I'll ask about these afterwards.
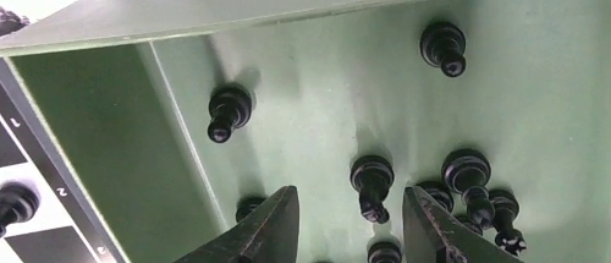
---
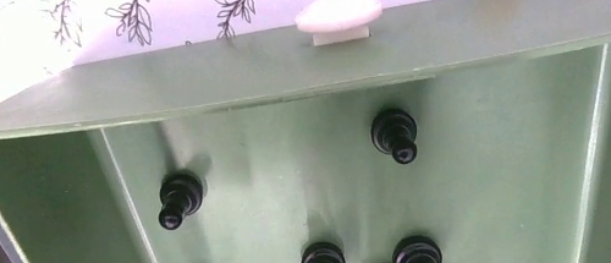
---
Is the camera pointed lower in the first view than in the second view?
Yes
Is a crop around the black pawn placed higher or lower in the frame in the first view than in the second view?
Higher
